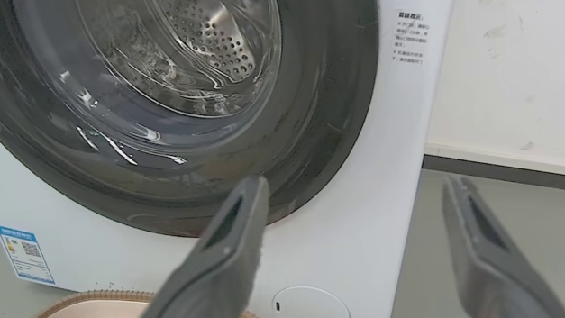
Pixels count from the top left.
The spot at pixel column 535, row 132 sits 38.9 in from the camera.
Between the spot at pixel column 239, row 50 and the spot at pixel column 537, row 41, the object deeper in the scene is the spot at pixel column 537, row 41.
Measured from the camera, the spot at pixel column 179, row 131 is 22.6 in away.
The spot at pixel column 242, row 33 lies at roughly 20.1 in from the camera.
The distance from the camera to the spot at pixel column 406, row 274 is 32.0 in.
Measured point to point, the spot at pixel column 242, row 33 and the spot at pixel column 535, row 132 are 31.6 in apart.
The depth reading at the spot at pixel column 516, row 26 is 35.0 in.
